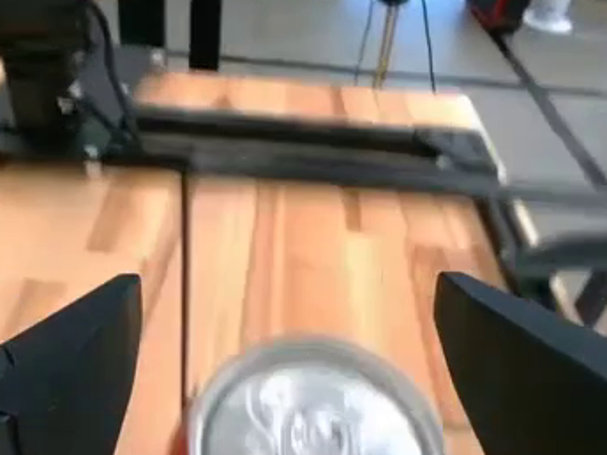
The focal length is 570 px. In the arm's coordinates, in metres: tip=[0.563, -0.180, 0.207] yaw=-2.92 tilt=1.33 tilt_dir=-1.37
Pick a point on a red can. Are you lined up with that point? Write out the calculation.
Red can: pixel (309, 431)
Going straight down, the gripper lands at: (276, 393)
Error right in the image ≈ 0.006 m
Error up in the image ≈ -0.009 m
Image right, in the arm's axes = (cos(yaw), sin(yaw)) = (cos(-2.92), sin(-2.92)) = (-0.976, -0.220)
Image up, in the arm's axes = (-sin(yaw), cos(yaw)) = (0.220, -0.976)
Move = error right * image right + error up * image up = 0.006 * (-0.976, -0.220) + (-0.009) * (0.220, -0.976) = (-0.008, 0.007) m
Target = tip + move = (0.563, -0.180) + (-0.008, 0.007) = (0.555, -0.173) m
Distance to move = sqrt((-0.008)^2 + 0.007^2) = 0.011 m
Lined up (within 0.02 m)? 0.011 < 0.02, so yes
